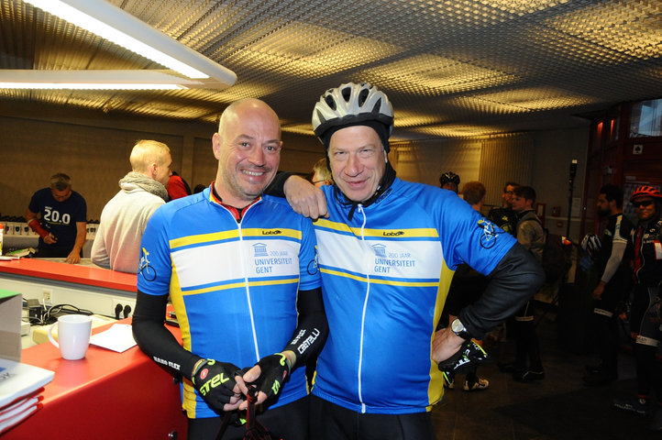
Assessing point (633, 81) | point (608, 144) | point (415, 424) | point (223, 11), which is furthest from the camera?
point (608, 144)

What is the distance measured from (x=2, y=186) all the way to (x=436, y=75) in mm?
8844

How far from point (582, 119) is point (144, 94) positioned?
6.67 m

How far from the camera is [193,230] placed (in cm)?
151

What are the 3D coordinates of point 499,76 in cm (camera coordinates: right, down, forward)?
(175, -149, 490)

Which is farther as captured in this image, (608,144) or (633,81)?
(608,144)

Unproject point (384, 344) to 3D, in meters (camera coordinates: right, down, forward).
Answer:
(0.17, 0.39, 1.50)

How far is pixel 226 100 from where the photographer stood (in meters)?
7.22

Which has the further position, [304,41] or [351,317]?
[304,41]

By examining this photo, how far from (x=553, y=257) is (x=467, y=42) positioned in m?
2.43

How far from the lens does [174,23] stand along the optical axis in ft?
12.7

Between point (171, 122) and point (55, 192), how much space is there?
5394 mm

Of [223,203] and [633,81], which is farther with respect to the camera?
[633,81]

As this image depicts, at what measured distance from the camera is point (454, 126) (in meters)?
8.68

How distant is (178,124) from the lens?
35.6ft

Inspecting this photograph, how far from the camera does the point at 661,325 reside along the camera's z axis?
3.74 m

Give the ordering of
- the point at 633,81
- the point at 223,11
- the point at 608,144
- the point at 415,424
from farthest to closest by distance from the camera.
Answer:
the point at 608,144, the point at 633,81, the point at 223,11, the point at 415,424

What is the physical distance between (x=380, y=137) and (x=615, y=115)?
577 cm

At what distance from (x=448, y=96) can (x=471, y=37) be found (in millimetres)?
2407

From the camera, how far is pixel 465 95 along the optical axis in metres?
5.99

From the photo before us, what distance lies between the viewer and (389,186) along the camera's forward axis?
5.36 ft

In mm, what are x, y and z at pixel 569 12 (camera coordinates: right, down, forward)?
(1585, -1378, 3131)

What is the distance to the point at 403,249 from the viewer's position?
1.53 m
